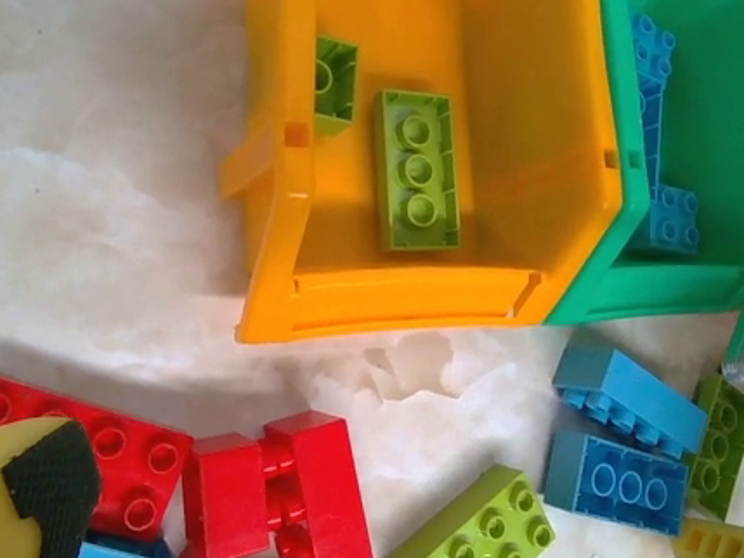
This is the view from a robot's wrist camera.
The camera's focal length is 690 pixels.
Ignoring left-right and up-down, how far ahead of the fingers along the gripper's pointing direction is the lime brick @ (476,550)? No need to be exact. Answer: About 10 cm.
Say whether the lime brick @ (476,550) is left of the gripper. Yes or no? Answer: No.
